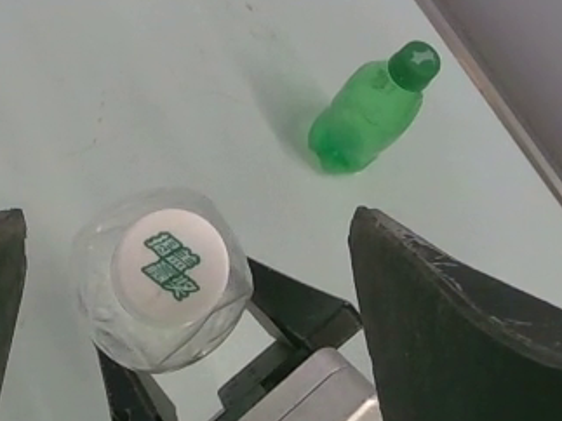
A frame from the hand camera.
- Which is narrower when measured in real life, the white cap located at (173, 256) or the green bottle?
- the white cap
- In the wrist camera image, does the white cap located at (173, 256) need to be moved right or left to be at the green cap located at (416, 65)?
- right
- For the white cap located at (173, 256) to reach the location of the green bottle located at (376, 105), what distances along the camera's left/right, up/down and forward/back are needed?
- 14.2 centimeters to the right, 6.0 centimeters up, 34.1 centimeters forward
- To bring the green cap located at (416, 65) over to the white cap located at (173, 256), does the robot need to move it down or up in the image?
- down
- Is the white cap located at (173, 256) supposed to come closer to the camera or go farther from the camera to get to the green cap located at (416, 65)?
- farther
